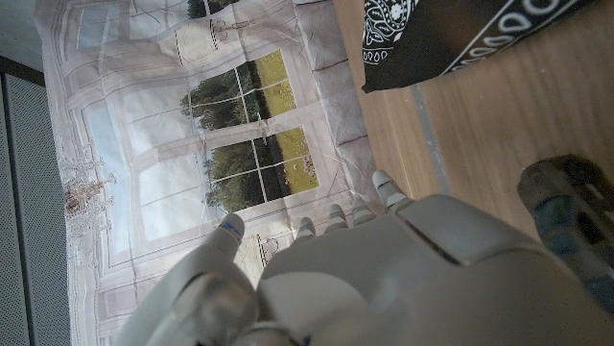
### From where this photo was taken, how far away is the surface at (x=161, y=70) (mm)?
573 mm

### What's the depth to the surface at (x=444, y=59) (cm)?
12.5 cm

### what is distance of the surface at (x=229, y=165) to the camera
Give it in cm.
49.4 cm

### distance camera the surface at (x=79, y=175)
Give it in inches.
22.8 in

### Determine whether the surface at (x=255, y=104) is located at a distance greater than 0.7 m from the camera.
nope

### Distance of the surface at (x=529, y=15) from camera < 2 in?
nope

